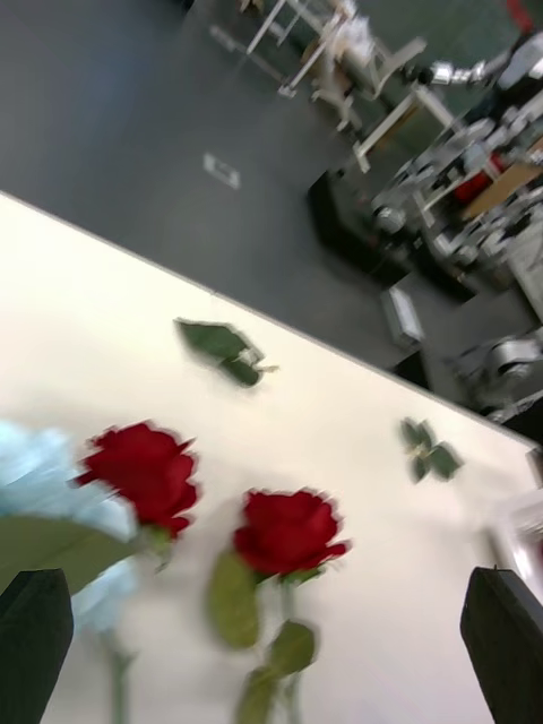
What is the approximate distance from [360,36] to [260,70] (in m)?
1.628

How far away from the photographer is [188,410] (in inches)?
16.13

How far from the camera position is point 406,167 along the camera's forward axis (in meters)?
2.717

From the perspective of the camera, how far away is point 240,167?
2545mm

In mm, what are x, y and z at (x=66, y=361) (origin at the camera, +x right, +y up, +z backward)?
(-163, 1, -355)

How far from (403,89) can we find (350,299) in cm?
320.3

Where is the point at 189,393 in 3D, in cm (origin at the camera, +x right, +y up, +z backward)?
(-7.5, -2.9, -42.1)

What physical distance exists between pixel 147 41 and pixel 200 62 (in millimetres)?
464

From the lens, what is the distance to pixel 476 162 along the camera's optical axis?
243.7cm

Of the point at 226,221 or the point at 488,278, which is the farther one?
the point at 488,278

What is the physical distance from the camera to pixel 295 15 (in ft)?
15.106

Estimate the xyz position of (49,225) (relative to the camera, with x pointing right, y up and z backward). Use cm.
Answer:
(-20.8, 13.0, -41.7)

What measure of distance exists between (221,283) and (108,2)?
81.20 inches

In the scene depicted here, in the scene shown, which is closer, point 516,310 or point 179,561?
point 179,561

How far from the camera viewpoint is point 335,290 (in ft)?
8.223

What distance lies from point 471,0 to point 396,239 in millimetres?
4045

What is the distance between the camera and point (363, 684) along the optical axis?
37.7 centimetres

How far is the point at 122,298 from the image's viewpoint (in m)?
0.430

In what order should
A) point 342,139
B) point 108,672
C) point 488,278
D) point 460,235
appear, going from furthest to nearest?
point 488,278, point 342,139, point 460,235, point 108,672

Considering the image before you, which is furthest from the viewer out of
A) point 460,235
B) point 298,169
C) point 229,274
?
point 460,235

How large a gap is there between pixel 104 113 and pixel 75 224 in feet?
2.569

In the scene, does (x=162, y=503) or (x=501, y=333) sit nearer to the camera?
(x=162, y=503)

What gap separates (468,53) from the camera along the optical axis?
17.272 feet
